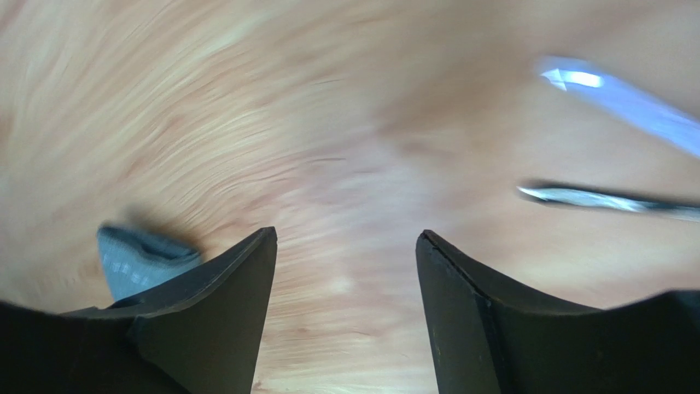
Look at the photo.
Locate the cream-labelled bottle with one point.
I don't see the cream-labelled bottle anywhere in the frame.
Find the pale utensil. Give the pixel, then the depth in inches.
x=624, y=99, 6.1 inches
